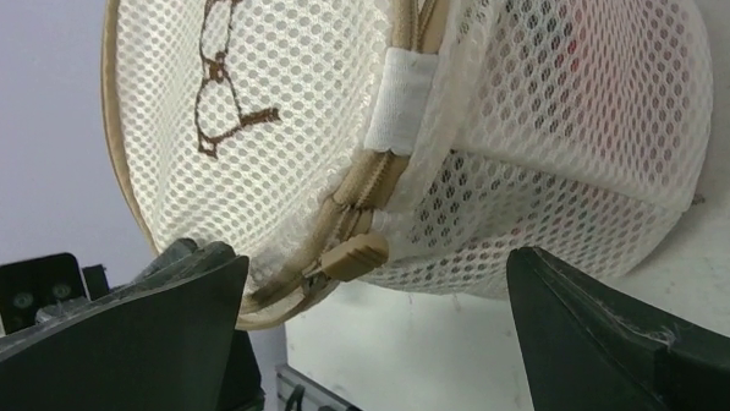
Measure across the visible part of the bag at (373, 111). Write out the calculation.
Real size ≈ 22.0 cm
Endpoints: (104, 111), (709, 111)
Size in pixels = 709 − 104 = 605 px
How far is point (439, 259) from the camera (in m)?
0.156
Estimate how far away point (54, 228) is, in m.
0.660
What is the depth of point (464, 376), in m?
0.339
